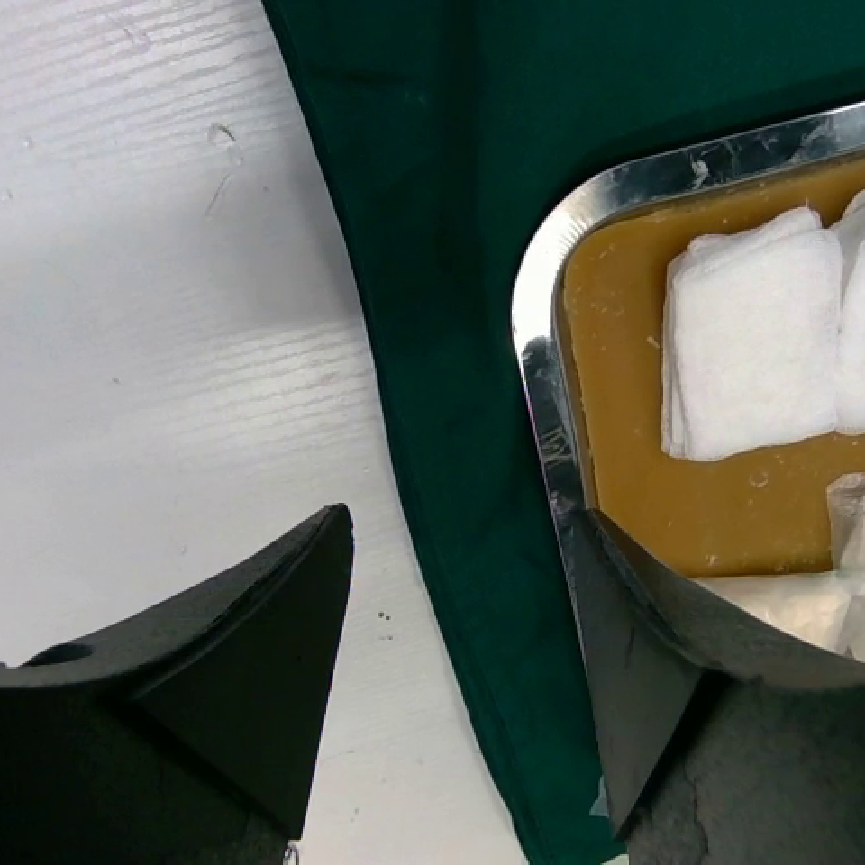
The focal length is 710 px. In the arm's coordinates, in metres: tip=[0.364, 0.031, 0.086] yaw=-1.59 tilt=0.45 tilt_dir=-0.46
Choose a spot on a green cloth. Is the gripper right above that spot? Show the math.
Green cloth: at (458, 116)
Going straight down, the gripper lands at: (430, 397)
Offset right in the image ~ 0.010 m
Offset up in the image ~ 0.075 m
Image right, in the arm's axes = (cos(yaw), sin(yaw)) = (cos(-1.59), sin(-1.59)) = (-0.019, -1.000)
Image up, in the arm's axes = (-sin(yaw), cos(yaw)) = (1.000, -0.019)
Move = offset right * image right + offset up * image up = 0.010 * (-0.019, -1.000) + 0.075 * (1.000, -0.019) = (0.075, -0.011) m
Target = tip + move = (0.364, 0.031) + (0.075, -0.011) = (0.439, 0.020) m
Length of the move = sqrt(0.075**2 + (-0.011)**2) = 0.076 m
Lined up (within 0.02 m)? 0.076 >= 0.02, so no
